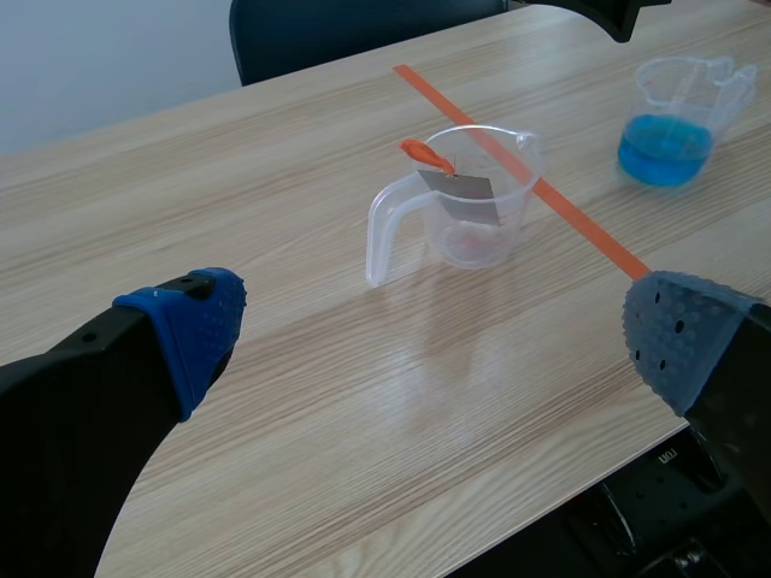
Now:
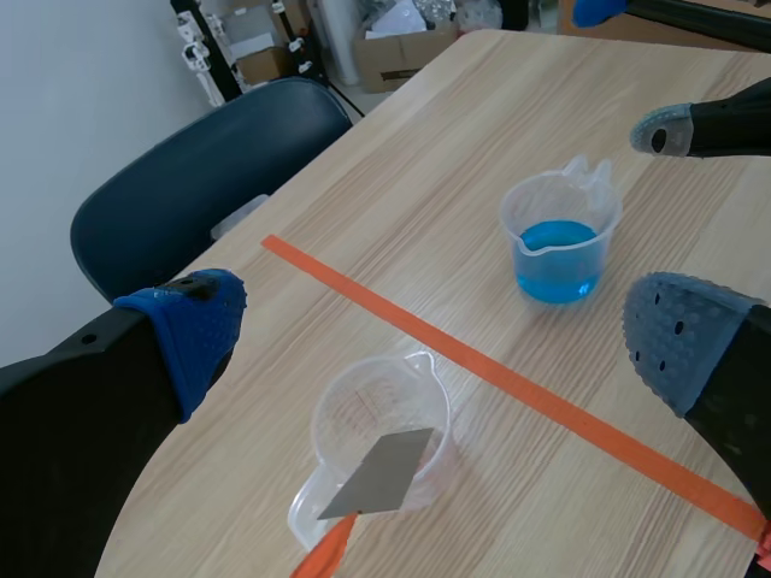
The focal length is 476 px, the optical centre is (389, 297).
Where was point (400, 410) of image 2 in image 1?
hidden
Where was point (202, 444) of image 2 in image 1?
[295, 181]
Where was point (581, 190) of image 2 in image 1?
[717, 85]
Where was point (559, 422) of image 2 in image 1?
[612, 258]
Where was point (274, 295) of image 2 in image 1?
[392, 105]
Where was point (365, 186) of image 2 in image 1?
[504, 55]
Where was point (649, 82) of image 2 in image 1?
out of view
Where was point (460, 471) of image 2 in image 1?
[510, 263]
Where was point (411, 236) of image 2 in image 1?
[532, 101]
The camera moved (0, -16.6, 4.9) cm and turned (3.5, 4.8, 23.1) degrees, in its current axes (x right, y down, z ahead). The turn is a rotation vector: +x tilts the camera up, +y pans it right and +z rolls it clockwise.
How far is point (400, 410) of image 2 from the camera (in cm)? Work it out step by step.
Match in image 1: hidden, so can't triangulate
Depth by eye ≈ 37.1 cm
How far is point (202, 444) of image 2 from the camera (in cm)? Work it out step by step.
Match in image 1: (295, 181)
Lens distortion: small
Corrected for the turn = (295, 181) rotated by (-3.5, -4.8, -23.1) degrees = (222, 263)
Shift in y = 263 - 444 = -181 px
Pixels from centre = 263 - 297 = -34 px
Depth = (focal length * move down - pixels from centre * move ahead) / shift = (476 * (-16.6) - (-34) * 4.9) / (-181) = (-7901.6 - (-166.6)) / (-181) = -7735 / (-181) = 42.7 cm
